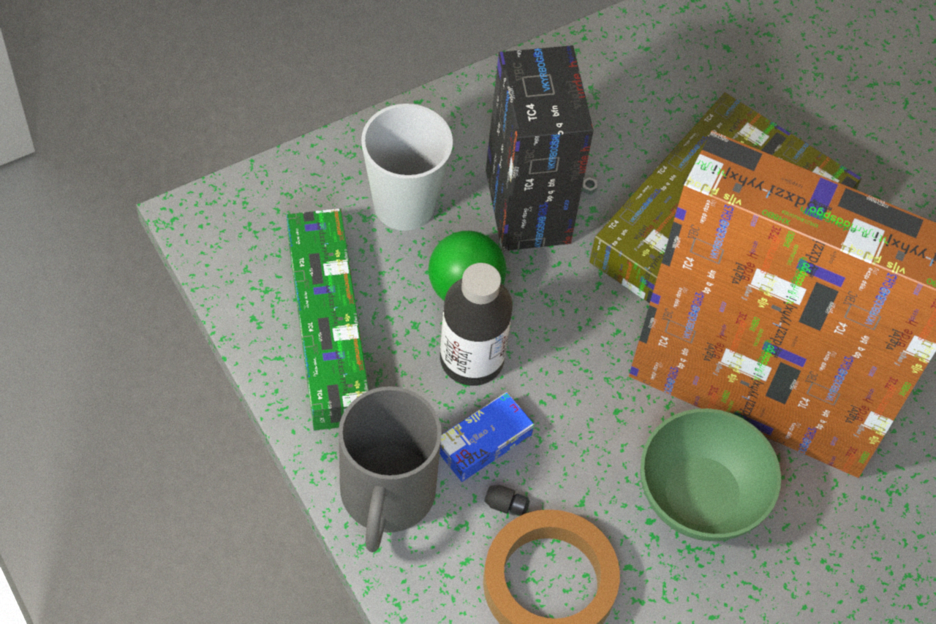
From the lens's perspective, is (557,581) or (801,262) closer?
(801,262)

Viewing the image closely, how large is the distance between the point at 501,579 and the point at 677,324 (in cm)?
24.4

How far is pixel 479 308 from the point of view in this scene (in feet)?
4.468

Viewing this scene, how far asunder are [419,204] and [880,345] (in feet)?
1.391

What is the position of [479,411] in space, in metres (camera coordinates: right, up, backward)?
(0.009, -0.082, -1.414)

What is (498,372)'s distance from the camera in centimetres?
145.3

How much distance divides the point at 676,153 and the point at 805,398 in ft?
0.912

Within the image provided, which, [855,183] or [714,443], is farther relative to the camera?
[855,183]

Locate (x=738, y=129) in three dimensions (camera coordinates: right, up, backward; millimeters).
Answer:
(242, 163, -1545)

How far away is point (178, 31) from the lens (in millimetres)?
2766

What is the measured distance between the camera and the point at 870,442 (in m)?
1.374

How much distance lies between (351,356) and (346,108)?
1.346 m

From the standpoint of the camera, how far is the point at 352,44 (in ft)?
9.096

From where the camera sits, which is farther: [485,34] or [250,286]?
[485,34]

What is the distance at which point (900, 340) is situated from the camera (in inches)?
49.01

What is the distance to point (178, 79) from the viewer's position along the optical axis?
8.922ft

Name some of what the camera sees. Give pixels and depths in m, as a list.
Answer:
- bottle [475, 326]: 1.371 m
- plug [506, 500]: 1.380 m

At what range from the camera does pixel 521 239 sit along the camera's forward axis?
1.506 m
